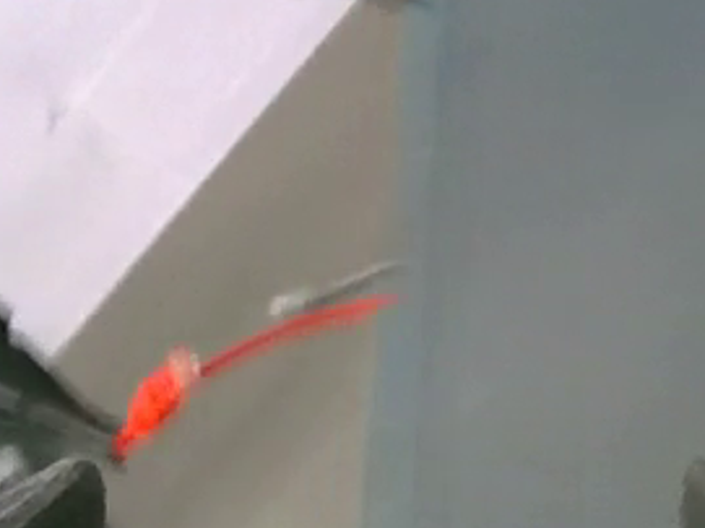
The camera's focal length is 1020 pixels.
Give me the range from the camera to pixel (607, 490). (in centimeters) A rough figure will do. Leave out the unit.

21

Give me the depth of pixel (638, 373). (in centimeters) A rough figure will do. Leave out the unit.

22

Is pixel (66, 29) in front of pixel (342, 518), as seen from the camera?

Nope

